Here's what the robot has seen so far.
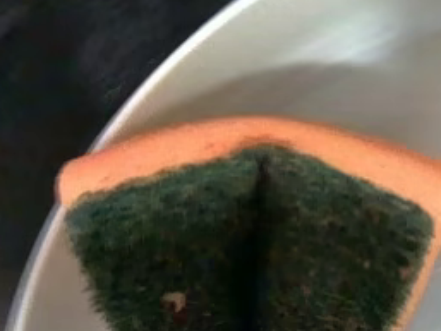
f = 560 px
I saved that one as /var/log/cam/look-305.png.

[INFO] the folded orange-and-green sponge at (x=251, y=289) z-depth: 8.2 centimeters
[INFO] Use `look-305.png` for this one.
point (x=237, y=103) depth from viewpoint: 9.1 centimeters
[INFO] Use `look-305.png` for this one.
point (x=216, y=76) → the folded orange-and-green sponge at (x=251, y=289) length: 3.3 centimeters
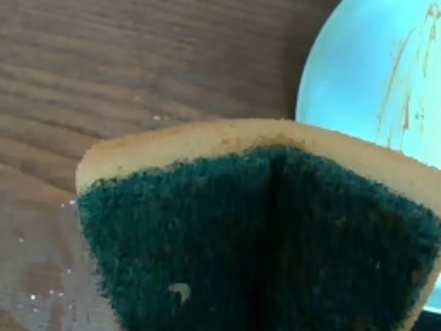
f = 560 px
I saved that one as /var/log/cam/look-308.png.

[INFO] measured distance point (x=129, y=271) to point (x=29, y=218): 24.9 centimeters
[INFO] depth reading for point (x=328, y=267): 6.6 centimeters
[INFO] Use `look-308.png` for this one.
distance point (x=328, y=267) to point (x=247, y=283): 1.0 centimeters
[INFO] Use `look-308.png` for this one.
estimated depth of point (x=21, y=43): 31.9 centimeters
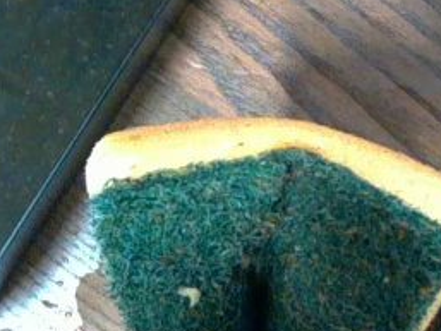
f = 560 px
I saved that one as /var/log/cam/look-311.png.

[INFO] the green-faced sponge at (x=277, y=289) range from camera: 7.5 centimeters
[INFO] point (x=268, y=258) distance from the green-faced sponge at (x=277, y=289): 0.4 centimeters
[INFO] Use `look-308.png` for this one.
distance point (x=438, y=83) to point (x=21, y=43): 23.0 centimeters
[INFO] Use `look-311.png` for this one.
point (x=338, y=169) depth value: 7.4 centimeters
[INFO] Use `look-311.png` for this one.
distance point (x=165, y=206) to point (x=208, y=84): 12.2 centimeters
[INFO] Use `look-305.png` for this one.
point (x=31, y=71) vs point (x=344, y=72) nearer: point (x=344, y=72)
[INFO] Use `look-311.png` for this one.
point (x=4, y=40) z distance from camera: 19.6 centimeters
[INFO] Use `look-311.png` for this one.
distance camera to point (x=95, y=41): 19.4 centimeters
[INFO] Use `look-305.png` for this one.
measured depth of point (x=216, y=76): 8.8 centimeters
